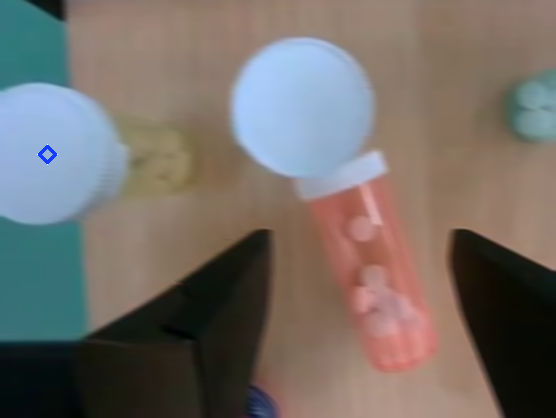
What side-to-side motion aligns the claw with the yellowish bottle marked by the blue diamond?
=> 2.4 inches to the left
